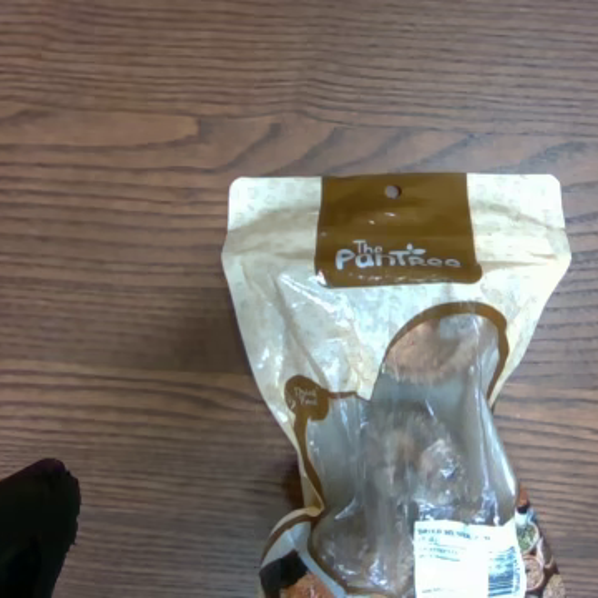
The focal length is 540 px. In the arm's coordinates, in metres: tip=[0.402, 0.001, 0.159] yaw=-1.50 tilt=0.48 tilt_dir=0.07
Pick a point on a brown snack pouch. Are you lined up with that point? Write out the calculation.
Brown snack pouch: pixel (396, 271)
Going straight down, the gripper lands at: (358, 385)
Error right in the image ≈ 0.015 m
Error up in the image ≈ 0.048 m
Image right, in the arm's axes = (cos(yaw), sin(yaw)) = (cos(-1.50), sin(-1.50)) = (0.071, -0.997)
Image up, in the arm's axes = (-sin(yaw), cos(yaw)) = (0.997, 0.071)
Move = error right * image right + error up * image up = 0.015 * (0.071, -0.997) + 0.048 * (0.997, 0.071) = (0.049, -0.012) m
New position = tip + move = (0.402, 0.001) + (0.049, -0.012) = (0.451, -0.011) m
Length of the move = sqrt(0.049^2 + (-0.012)^2) = 0.050 m
Lined up (within 0.02 m)? 0.050 >= 0.02, so no
